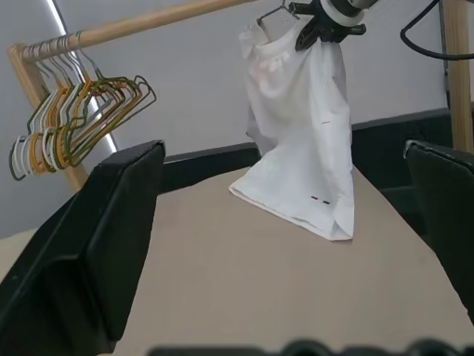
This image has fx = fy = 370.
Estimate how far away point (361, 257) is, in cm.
40.5
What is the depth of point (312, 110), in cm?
52.3
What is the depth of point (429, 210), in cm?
9.3
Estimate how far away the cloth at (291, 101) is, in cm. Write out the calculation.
Physical size ≈ 29.2 cm
Edge pixels: (291, 29), (291, 221)
Size in pixels = 221 − 29 = 192 px
Distance = focal length × physical size ÷ size in pixels = 370 × 29.2 ÷ 192 = 56.3 cm
